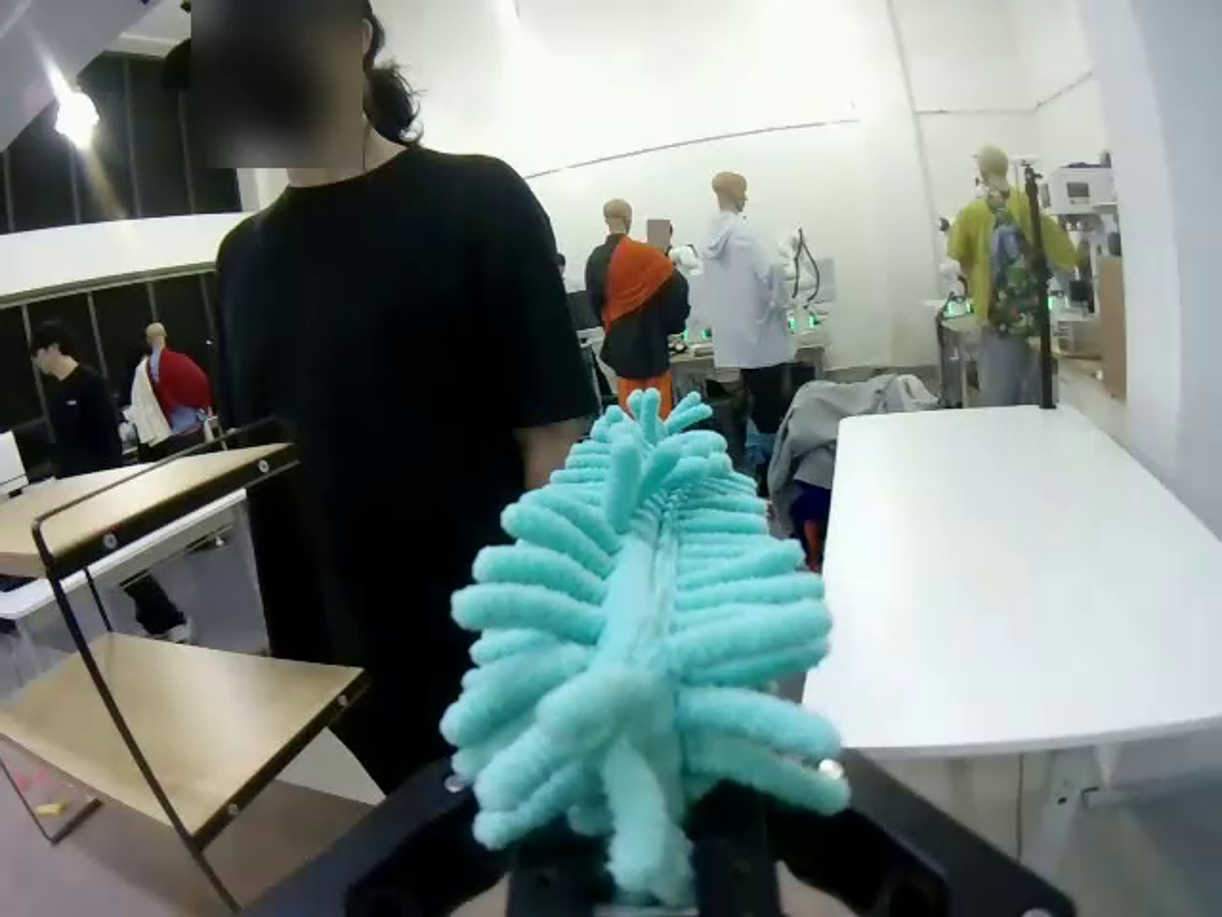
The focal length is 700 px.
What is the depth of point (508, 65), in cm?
463.8
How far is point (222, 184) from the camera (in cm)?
566.8
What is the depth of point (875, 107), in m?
4.385
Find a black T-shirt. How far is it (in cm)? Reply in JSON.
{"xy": [396, 323], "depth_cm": 59.8}
